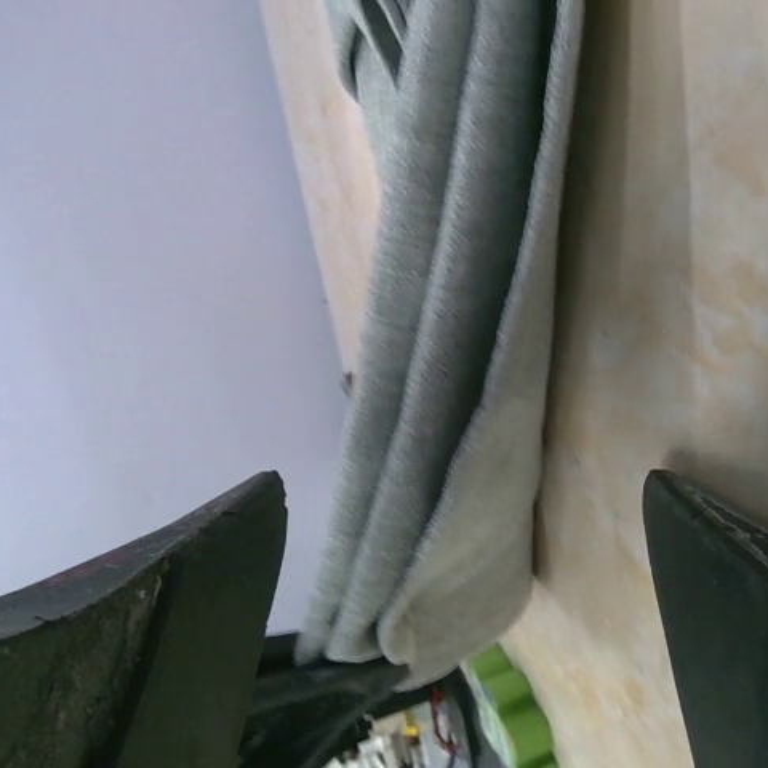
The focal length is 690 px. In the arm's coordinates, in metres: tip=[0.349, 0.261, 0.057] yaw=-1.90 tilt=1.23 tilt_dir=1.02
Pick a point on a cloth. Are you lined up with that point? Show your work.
Cloth: at (456, 68)
Where the gripper would land, going straight down: (635, 440)
Error right in the image ≈ -0.037 m
Error up in the image ≈ 0.075 m
Image right, in the arm's axes = (cos(yaw), sin(yaw)) = (cos(-1.90), sin(-1.90)) = (-0.323, -0.946)
Image up, in the arm's axes = (-sin(yaw), cos(yaw)) = (0.946, -0.323)
Move = error right × image right + error up × image up = -0.037 × (-0.323, -0.946) + 0.075 × (0.946, -0.323) = (0.083, 0.011) m
Goal = tip + move = (0.349, 0.261) + (0.083, 0.011) = (0.432, 0.272) m
Distance to move = √(0.083² + 0.011²) = 0.084 m
Lined up (within 0.02 m)? 0.084 ≥ 0.02, so no
